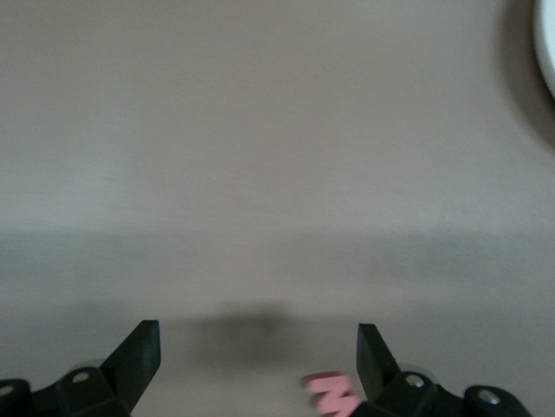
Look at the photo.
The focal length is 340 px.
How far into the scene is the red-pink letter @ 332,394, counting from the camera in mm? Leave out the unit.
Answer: 210
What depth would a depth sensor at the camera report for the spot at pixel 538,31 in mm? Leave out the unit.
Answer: 229
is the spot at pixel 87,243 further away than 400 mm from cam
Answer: No
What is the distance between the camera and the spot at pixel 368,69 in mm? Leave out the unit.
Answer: 234
